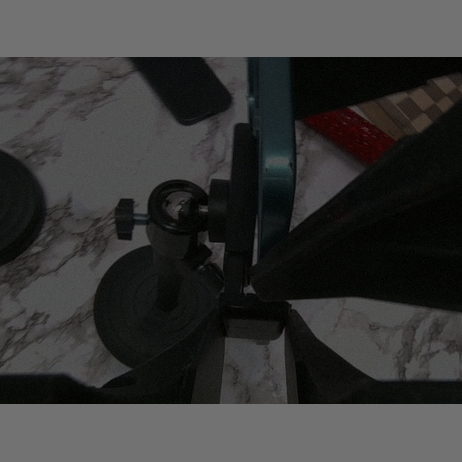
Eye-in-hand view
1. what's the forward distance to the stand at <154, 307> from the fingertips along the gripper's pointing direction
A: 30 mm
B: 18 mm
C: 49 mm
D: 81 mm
D: 81 mm
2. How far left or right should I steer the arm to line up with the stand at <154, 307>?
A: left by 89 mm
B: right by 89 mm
A: left by 89 mm
